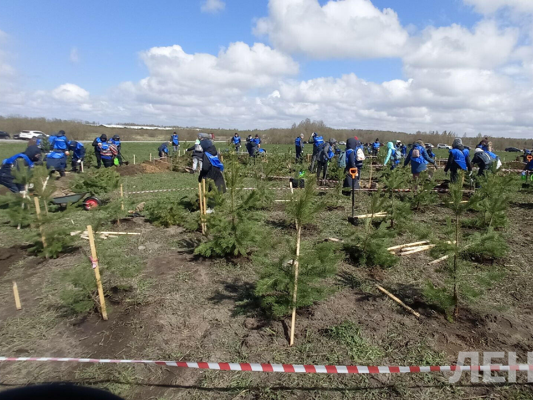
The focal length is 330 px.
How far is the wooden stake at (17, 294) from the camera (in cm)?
418.4
